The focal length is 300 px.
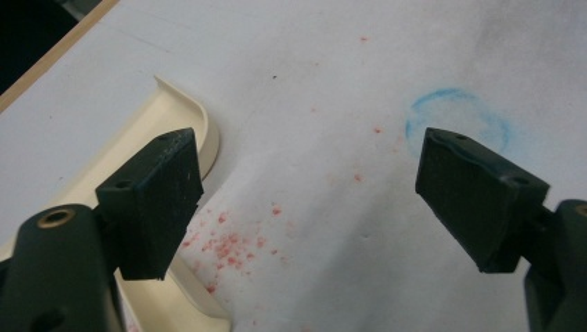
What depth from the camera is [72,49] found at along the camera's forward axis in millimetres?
332

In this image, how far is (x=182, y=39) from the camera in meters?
0.268

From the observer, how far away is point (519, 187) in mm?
67

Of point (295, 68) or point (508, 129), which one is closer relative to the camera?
point (508, 129)

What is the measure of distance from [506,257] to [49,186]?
29.3 centimetres

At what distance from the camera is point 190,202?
101 mm

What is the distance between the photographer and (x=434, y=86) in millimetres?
163

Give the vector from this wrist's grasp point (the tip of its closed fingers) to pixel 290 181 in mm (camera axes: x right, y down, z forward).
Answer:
(-7, 13, 58)

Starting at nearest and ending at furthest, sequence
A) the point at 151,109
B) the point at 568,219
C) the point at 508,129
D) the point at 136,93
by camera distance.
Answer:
the point at 568,219 < the point at 508,129 < the point at 151,109 < the point at 136,93

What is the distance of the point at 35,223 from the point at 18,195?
0.776 feet

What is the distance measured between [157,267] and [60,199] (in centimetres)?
19.4

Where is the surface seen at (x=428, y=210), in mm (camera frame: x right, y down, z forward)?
(61, 20, 136)

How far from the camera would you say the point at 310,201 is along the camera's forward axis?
156mm

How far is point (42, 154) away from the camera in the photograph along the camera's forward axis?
25.7cm

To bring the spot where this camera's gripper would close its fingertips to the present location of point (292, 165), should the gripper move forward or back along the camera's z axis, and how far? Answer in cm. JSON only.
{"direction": "forward", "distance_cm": 6.2}

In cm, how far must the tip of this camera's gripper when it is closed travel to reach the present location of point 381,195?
5.7

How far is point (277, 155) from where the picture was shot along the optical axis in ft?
0.578

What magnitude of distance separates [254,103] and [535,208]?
0.165 meters

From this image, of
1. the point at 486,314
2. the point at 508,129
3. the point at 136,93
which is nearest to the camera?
the point at 486,314

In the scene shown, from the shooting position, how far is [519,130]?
138mm

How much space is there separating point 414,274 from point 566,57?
131mm

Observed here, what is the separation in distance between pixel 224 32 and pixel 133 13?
0.484 ft

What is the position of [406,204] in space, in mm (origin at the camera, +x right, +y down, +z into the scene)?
(53, 18, 140)

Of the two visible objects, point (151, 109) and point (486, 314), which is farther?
point (151, 109)

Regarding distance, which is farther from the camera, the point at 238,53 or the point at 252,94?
the point at 238,53

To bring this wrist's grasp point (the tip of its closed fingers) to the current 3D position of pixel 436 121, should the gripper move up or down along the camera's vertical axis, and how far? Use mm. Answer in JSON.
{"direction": "up", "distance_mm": 19}

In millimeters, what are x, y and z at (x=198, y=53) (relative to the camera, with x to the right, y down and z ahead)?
(-79, -94, 249)
